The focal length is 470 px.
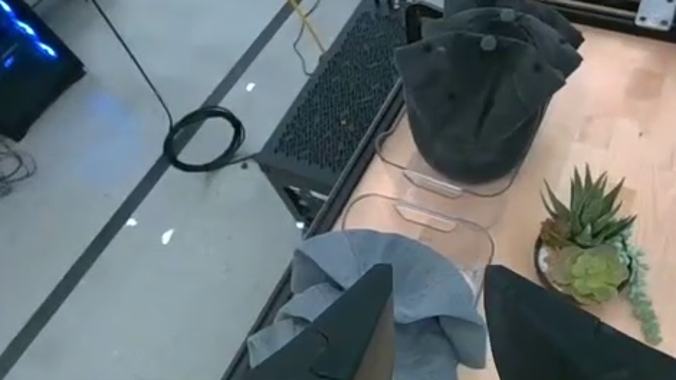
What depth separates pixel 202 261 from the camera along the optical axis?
1682mm

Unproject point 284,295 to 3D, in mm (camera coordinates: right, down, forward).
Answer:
(-63, 126, 564)

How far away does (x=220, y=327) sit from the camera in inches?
60.31

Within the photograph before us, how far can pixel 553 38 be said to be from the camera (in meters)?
0.48

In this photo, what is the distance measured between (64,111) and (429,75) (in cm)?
223.6

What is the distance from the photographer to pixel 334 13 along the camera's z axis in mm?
2319

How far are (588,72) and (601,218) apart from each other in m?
0.33

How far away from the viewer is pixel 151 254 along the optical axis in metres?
1.75

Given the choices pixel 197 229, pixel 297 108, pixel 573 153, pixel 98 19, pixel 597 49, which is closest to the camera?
pixel 573 153

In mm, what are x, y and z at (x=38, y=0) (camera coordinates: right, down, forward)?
(-1545, -982, 2605)

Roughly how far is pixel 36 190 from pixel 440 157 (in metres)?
2.00

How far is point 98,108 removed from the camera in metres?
2.25

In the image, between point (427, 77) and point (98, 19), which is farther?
point (98, 19)

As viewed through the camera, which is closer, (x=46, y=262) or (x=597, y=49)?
(x=597, y=49)

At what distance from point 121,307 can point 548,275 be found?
60.98 inches

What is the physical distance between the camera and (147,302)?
1.65 m

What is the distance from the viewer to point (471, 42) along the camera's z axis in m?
0.50

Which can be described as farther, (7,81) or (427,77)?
(7,81)

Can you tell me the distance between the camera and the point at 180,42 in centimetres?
241.9

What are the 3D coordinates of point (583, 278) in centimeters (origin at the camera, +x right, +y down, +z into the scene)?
(25.3, 9.2, 45.4)

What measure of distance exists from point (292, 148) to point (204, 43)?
1523 millimetres

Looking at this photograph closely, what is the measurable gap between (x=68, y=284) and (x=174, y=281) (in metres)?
0.41

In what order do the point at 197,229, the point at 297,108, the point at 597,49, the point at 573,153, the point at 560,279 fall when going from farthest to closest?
1. the point at 197,229
2. the point at 297,108
3. the point at 597,49
4. the point at 573,153
5. the point at 560,279
